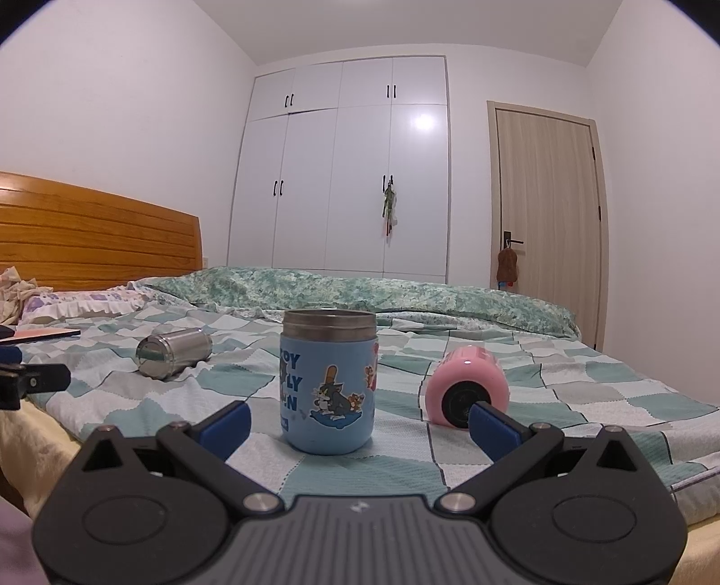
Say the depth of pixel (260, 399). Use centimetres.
Approx. 37.2 centimetres.
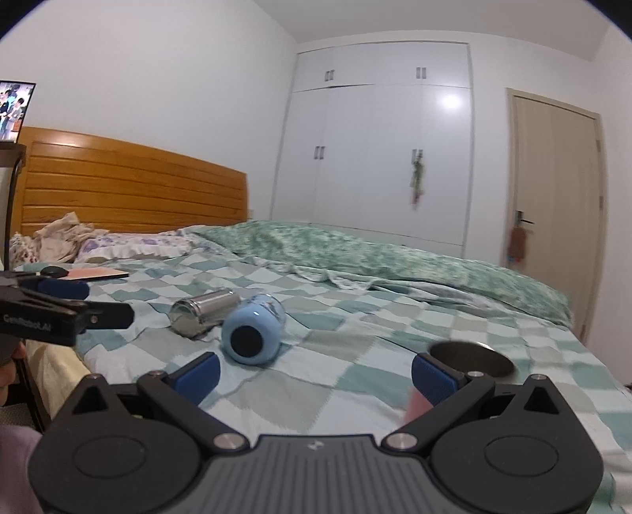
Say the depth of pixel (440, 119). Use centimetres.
Approx. 195.5 centimetres.
